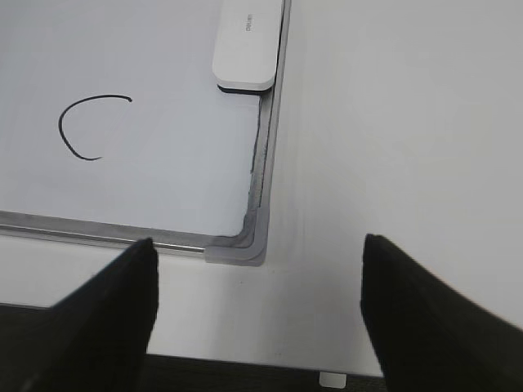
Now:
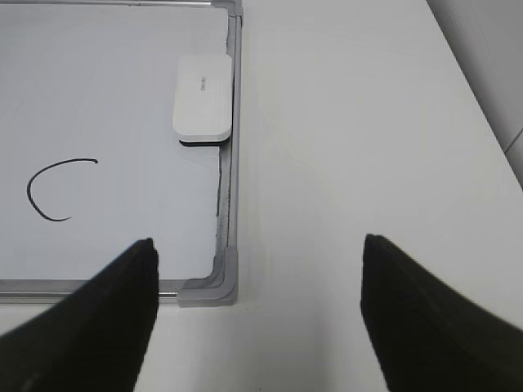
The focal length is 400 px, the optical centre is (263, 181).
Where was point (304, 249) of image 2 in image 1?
[340, 217]
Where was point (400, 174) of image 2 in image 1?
[455, 145]
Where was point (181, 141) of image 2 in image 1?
[219, 86]
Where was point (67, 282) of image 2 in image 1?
[95, 225]
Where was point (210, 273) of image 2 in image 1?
[239, 233]
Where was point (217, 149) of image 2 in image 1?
[258, 98]
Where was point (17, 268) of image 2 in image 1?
[46, 204]
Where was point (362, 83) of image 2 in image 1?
[426, 36]
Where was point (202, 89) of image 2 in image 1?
[247, 29]
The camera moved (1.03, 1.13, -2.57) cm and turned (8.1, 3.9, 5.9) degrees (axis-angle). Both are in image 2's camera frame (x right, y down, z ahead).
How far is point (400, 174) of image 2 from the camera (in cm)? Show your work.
Match in image 1: (455, 145)
Lens distortion: small
With the camera's turn undone = (455, 145) rotated by (-8.1, -3.9, -5.9) degrees = (420, 184)
Parallax in x = 420 − 400 = 20 px
Pixels from centre = 420 − 263 = 157 px
Depth = (focal length × move right − pixels from centre × move ahead) / parallax = (400 × 1.03 − 157 × (-2.57)) / 20 = (412 − (-403.49)) / 20 = 815.49 / 20 = 40.8 cm
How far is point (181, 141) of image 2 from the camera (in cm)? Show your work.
Match in image 1: (219, 86)
Lens distortion: small
With the camera's turn undone = (219, 86) rotated by (-8.1, -3.9, -5.9) degrees = (186, 150)
Parallax in y = 150 − 141 = 9 px, too small to triangulate
Estimated depth ≈ 42.4 cm
